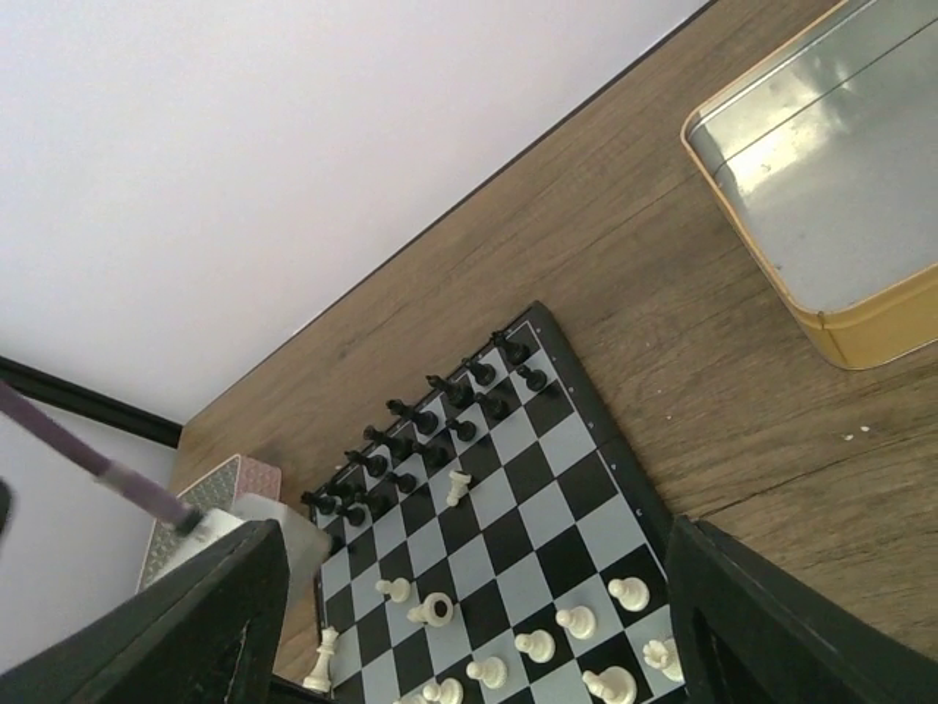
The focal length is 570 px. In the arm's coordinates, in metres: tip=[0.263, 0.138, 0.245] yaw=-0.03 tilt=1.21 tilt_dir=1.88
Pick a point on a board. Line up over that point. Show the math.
Board: at (562, 517)
Going straight down, the gripper lands at: (849, 693)
Gap right in the image ≈ -0.116 m
Gap up in the image ≈ 0.098 m
Image right, in the arm's axes = (cos(yaw), sin(yaw)) = (cos(-0.03), sin(-0.03)) = (1.000, -0.030)
Image up, in the arm's axes = (-sin(yaw), cos(yaw)) = (0.030, 1.000)
Move = gap right × image right + gap up × image up = -0.116 × (1.000, -0.030) + 0.098 × (0.030, 1.000) = (-0.113, 0.101) m
Goal = tip + move = (0.263, 0.138) + (-0.113, 0.101) = (0.150, 0.239) m
Distance to move = √((-0.113)² + 0.101²) = 0.152 m
Lined up before moving (within 0.02 m)? 0.152 ≥ 0.02, so no
